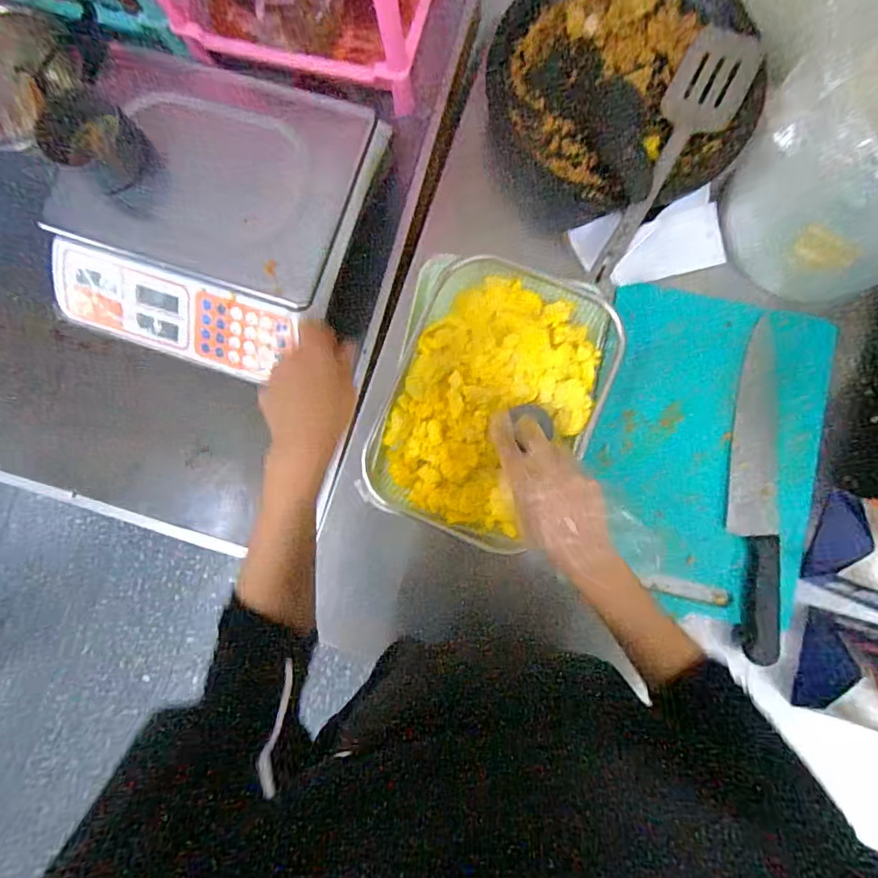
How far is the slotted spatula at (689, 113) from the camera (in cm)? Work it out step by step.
Opposite edges: (737, 33), (601, 292)
Actual size across the line of sight ≈ 31.5 cm
Size in pixels = sqrt((737 - 601)^2 + (292 - 33)^2) = 293 px
Focal length ≈ 510 px
Distance from the camera = focal length * actual size / size in pixels = 510 * 31.5 / 293 = 54.8 cm
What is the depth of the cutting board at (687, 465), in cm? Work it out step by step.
Opposite edges: (740, 303), (678, 617)
Actual size across the line of sight ≈ 36.0 cm
Size in pixels = sqrt((740 - 678)^2 + (617 - 303)^2) = 320 px
Distance from the camera = focal length * actual size / size in pixels = 510 * 36.0 / 320 = 57.4 cm
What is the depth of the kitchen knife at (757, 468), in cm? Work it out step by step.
Opposite edges: (757, 321), (761, 665)
Actual size across the line of sight ≈ 37.4 cm
Size in pixels = sqrt((761 - 757)^2 + (665 - 321)^2) = 344 px
Distance from the camera = focal length * actual size / size in pixels = 510 * 37.4 / 344 = 55.4 cm
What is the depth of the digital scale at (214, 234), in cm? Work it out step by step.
Opposite edges: (58, 167), (344, 262)
Actual size across the line of sight ≈ 35.1 cm
Size in pixels = sqrt((344 - 58)^2 + (262 - 167)^2) = 301 px
Distance from the camera = focal length * actual size / size in pixels = 510 * 35.1 / 301 = 59.5 cm
